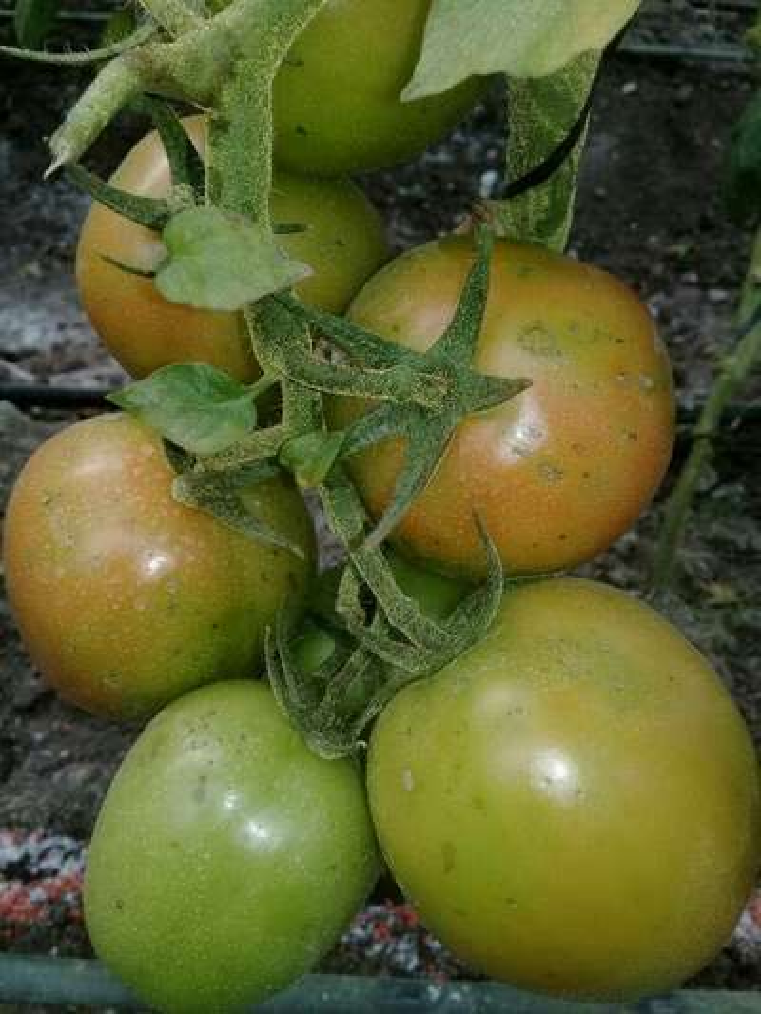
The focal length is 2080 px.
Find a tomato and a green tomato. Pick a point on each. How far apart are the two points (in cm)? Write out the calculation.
Tomato: pixel (543, 432), depth ~ 38.5 cm
Green tomato: pixel (198, 330), depth ~ 41.2 cm
Offset in the image plane ~ 7.0 cm
Depth offset = 41.2 - 38.5 = 2.7 cm
Total distance = sqrt(offset in the image plane**2 + depth offset**2) = sqrt(7.0**2 + 2.7**2) = 7.5 cm
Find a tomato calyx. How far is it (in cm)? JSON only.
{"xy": [371, 651], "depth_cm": 40.5}
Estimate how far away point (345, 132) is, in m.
0.392
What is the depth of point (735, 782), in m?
0.393
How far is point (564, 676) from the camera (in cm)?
38.9
